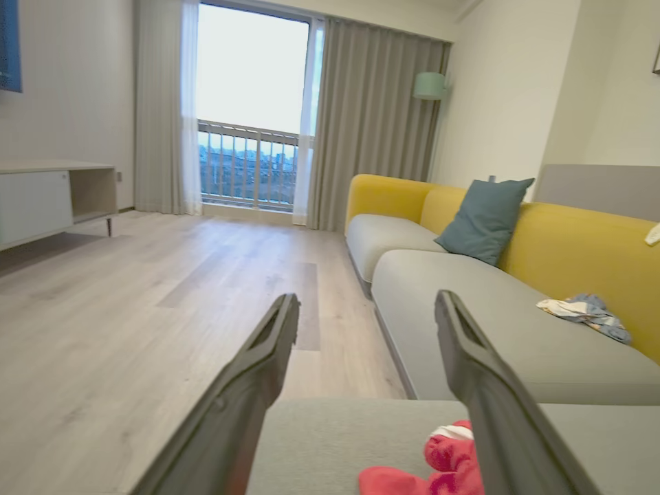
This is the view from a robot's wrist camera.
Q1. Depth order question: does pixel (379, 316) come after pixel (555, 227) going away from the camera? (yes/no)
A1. yes

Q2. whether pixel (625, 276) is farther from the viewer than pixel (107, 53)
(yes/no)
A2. no

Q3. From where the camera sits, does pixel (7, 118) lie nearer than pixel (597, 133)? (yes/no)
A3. no

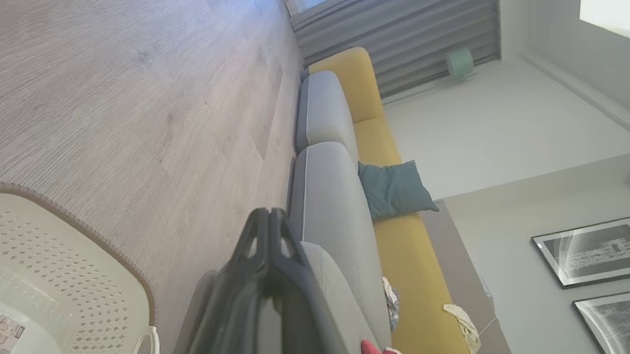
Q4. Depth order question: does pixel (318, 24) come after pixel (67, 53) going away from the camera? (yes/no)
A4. yes

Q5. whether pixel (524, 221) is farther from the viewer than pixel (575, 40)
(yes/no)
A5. no

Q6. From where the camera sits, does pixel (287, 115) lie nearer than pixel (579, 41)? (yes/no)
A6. yes

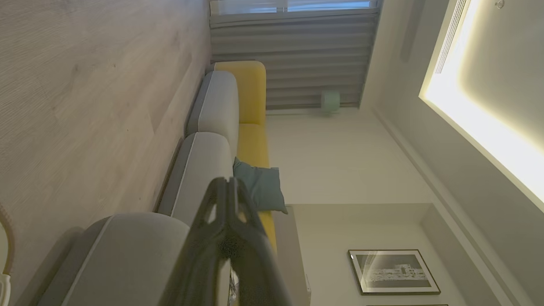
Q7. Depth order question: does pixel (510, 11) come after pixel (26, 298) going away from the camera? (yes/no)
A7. yes

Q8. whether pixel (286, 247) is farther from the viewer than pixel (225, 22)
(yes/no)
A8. no

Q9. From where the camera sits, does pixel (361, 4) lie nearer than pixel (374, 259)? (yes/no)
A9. no

